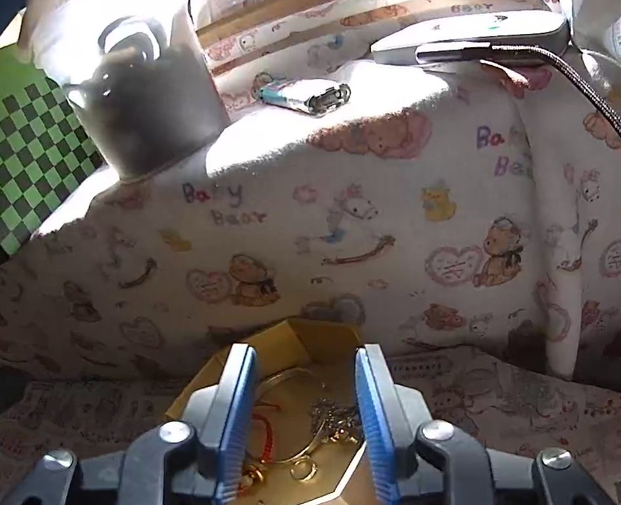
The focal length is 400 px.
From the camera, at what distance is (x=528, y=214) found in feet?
0.537

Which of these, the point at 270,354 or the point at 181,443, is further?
the point at 270,354

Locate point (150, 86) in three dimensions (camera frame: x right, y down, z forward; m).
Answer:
(-0.078, -0.082, 0.174)

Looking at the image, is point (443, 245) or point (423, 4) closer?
point (443, 245)

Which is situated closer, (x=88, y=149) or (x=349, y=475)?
(x=349, y=475)

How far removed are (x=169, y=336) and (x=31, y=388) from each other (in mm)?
219

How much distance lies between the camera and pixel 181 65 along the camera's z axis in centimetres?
18.1

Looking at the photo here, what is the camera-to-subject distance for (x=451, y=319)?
0.205 m

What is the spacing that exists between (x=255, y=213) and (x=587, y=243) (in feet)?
0.530

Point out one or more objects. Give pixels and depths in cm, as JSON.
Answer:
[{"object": "covered ledge", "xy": [375, 230], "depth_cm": 17.2}, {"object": "printed cloth", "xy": [539, 440], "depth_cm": 15.8}, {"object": "jewelry", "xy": [330, 420], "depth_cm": 19.5}]

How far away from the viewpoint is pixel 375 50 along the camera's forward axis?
18.0 centimetres

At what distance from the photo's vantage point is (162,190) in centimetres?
18.1

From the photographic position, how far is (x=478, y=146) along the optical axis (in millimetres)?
150

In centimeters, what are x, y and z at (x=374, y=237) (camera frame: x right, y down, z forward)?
(2.8, -0.7, 17.5)

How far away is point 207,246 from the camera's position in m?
0.199

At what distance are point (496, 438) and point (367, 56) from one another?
222mm

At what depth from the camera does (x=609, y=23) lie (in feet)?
0.384

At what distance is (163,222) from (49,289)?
12.7 centimetres
